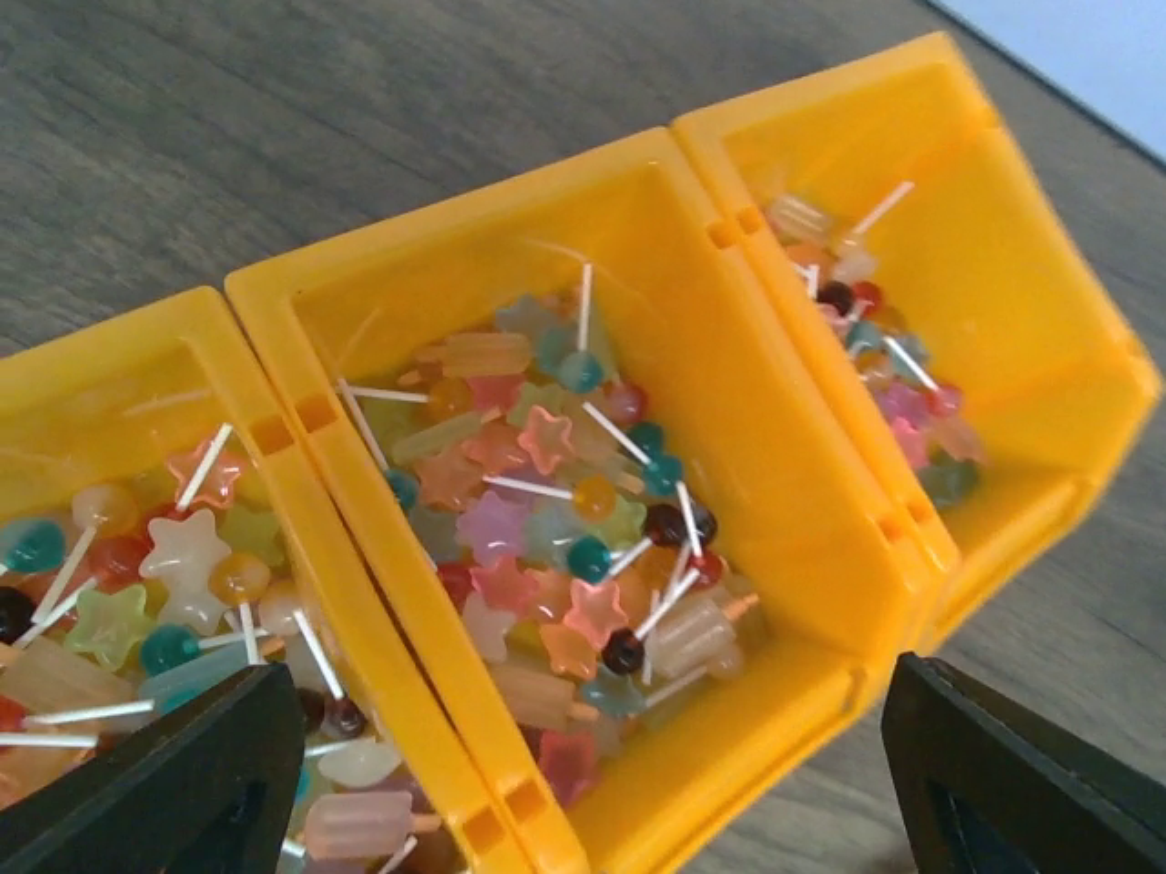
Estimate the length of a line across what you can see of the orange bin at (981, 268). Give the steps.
Actual size ≈ 18.2 cm
Edges: (829, 69), (1052, 542)
Apparent size = sqrt((1052 - 829)^2 + (542 - 69)^2) = 523 px
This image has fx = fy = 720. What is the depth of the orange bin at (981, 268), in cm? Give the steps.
Depth = focal length * actual size / apparent size = 720 * 18.2 / 523 = 25.1 cm
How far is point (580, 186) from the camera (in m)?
0.178
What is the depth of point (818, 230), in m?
0.287
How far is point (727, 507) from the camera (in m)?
0.232
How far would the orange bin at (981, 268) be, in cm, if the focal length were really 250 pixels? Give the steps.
Depth = focal length * actual size / apparent size = 250 * 18.2 / 523 = 8.7 cm
